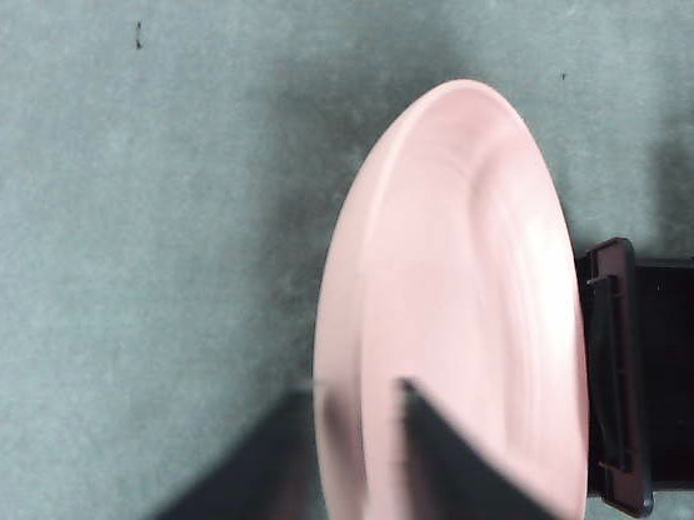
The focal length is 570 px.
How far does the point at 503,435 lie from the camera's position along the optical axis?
23.5 centimetres

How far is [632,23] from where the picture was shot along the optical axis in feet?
1.094

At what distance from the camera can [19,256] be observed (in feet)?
0.933

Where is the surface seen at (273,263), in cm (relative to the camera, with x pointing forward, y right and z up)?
(29.2, -3.8, -0.2)

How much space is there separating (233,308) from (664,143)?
0.256 metres

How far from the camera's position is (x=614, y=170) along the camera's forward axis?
31.5 centimetres

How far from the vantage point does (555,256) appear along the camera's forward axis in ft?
0.843

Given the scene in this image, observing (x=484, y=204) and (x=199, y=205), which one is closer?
(x=484, y=204)

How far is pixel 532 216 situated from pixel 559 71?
0.401 feet

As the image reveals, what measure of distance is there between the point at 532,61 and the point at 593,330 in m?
0.157

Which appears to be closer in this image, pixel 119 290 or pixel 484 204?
pixel 484 204

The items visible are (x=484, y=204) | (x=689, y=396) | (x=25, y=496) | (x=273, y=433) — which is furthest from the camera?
(x=689, y=396)

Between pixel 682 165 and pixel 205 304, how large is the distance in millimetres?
272

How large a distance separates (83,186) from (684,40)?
0.349 meters

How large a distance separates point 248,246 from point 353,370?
187 millimetres

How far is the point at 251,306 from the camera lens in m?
0.287

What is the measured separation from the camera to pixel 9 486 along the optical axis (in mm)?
264

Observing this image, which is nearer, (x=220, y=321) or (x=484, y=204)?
(x=484, y=204)

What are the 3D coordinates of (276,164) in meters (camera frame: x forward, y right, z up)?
(0.303, -0.037, 0.051)

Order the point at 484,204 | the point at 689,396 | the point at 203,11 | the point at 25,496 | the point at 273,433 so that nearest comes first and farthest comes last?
the point at 273,433, the point at 484,204, the point at 25,496, the point at 689,396, the point at 203,11

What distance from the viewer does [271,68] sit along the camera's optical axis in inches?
12.32

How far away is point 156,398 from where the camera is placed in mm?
276

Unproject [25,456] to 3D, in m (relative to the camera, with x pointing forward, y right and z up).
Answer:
(0.267, -0.149, -0.092)
